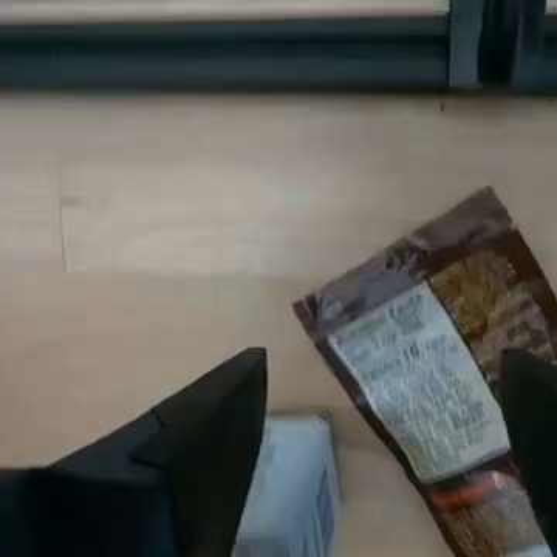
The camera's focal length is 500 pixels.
remaining TCP advance to the dark frame rails located at (x=305, y=48)?
7.3 cm
What is the remaining forward travel for the fingers to reach the dark brown packet located at (x=446, y=369)?
5.6 cm
Gripper-frame vertical error to the dark brown packet located at (x=446, y=369)?
3.4 cm down
What left-right and up-down translation of the end effector aligns it with the dark frame rails located at (x=305, y=48), leaving depth alone?
2.0 cm to the left / 6.9 cm up
For alignment with the dark brown packet located at (x=446, y=369), is a rightward move of the end effector required?
yes
